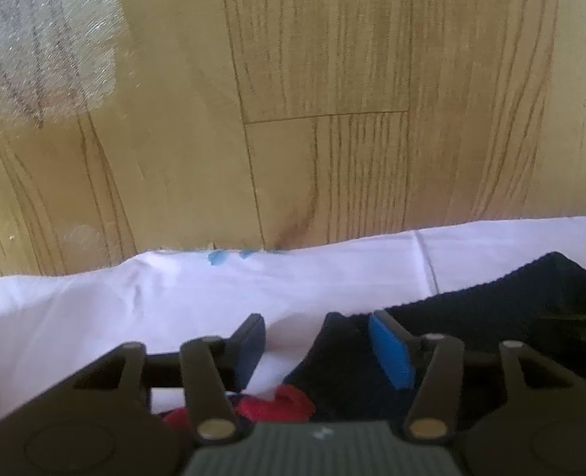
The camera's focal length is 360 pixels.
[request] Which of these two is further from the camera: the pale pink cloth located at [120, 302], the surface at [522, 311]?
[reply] pale pink cloth located at [120, 302]
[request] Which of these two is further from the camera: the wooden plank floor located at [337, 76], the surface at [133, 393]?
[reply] wooden plank floor located at [337, 76]
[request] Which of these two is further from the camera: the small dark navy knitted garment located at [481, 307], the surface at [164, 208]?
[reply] surface at [164, 208]
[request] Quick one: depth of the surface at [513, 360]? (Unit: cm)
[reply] 7.6
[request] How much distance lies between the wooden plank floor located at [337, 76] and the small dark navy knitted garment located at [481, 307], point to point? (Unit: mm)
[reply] 133
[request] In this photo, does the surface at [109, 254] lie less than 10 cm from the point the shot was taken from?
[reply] No
